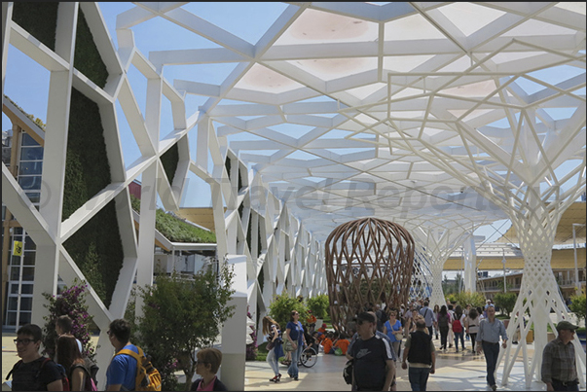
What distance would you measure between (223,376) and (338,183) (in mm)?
16538

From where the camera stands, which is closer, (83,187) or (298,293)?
(83,187)

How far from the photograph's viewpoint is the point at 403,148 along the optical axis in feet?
52.7

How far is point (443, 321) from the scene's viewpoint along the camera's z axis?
57.6ft

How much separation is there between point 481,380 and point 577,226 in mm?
33315

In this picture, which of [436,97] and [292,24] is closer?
[292,24]

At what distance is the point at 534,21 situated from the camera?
32.7ft

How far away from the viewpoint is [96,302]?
9289mm

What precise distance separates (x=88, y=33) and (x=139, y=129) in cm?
248

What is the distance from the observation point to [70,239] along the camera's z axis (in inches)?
347

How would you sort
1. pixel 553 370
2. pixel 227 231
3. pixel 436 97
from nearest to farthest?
pixel 553 370
pixel 436 97
pixel 227 231

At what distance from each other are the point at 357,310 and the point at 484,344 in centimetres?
753

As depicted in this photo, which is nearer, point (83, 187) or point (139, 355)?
point (139, 355)

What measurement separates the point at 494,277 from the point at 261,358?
185 ft

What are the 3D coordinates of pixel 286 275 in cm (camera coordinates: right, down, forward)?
(-36, 422, 2983)

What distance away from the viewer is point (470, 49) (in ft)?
34.2

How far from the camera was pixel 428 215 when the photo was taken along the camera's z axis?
109ft

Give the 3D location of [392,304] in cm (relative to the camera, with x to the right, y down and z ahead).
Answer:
(320, 351, 1816)

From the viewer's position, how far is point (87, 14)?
9.27 m

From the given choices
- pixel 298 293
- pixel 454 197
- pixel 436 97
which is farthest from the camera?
pixel 298 293

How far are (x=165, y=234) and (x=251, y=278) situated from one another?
25.9 feet

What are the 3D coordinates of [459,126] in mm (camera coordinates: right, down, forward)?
(3800, -1578, 12875)

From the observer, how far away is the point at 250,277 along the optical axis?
2075 centimetres
